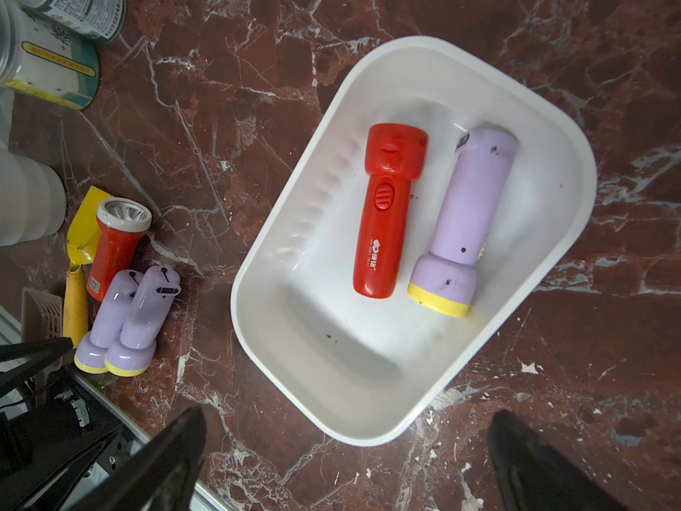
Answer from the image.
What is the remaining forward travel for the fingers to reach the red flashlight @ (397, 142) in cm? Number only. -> 14.9
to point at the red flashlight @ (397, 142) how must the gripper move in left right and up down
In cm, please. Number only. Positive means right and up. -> [3.6, 6.5]
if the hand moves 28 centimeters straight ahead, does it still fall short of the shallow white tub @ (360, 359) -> No.
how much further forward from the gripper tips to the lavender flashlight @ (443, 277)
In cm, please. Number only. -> 11.0
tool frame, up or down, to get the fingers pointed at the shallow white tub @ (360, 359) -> down
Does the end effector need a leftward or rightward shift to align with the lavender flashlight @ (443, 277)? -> right
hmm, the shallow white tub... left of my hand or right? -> right
